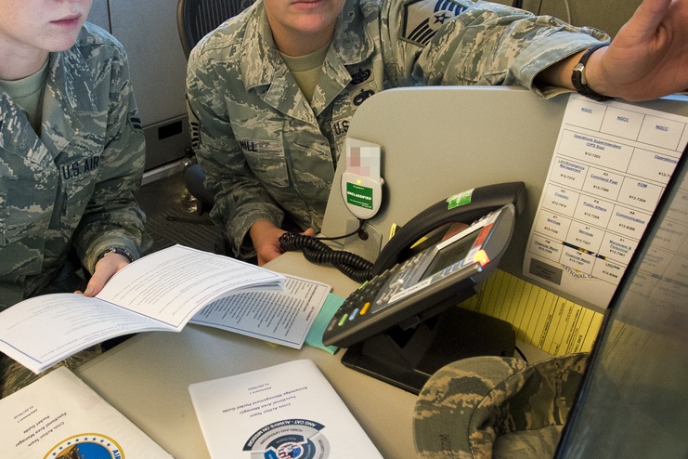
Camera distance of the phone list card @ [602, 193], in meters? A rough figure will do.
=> 0.73 m
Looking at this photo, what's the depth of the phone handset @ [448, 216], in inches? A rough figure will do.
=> 31 in
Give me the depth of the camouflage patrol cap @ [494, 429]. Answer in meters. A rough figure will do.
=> 0.63 m
